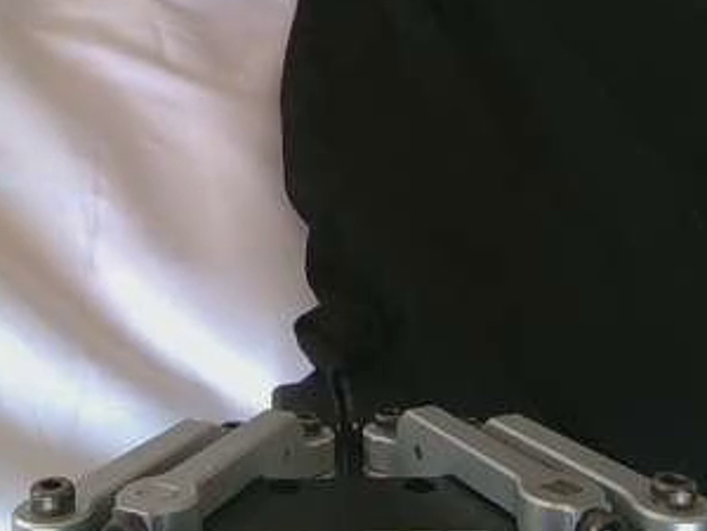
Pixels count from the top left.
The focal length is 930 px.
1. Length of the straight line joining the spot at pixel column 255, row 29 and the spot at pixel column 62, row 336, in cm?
Around 15.3cm
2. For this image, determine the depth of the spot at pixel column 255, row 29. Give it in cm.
Around 32.8cm
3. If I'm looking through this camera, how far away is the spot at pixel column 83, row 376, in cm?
Around 21.5cm
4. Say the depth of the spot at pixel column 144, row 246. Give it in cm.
Around 24.4cm
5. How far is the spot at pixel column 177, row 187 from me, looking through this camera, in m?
Around 0.262m
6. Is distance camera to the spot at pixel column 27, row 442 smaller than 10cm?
No
